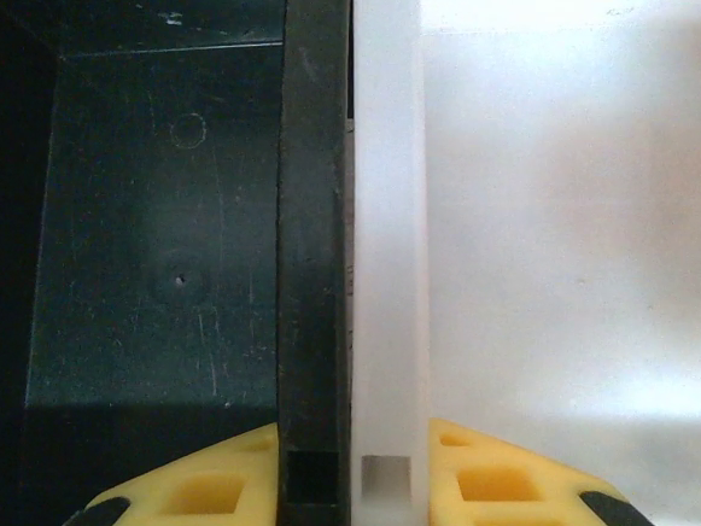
Input: the black bin seen at (313,215) further from lens than the point at (500,136)
1. No 2. Yes
Output: 1
Input: Need depth of the point at (430,252) from the camera.
1. 0.143m 2. 0.268m
Output: 1
Input: From this vantage point, how far off is the point at (635,352)?
1. 0.187m 2. 0.264m 3. 0.093m 4. 0.132m
Output: 4
Input: Checking: how far is the point at (393,134) from my camera right now?
1. 0.123m 2. 0.066m 3. 0.035m
Output: 2
Input: Please determine whether the point at (368,296) is closer to the camera than the point at (171,212).
1. Yes 2. No
Output: 1
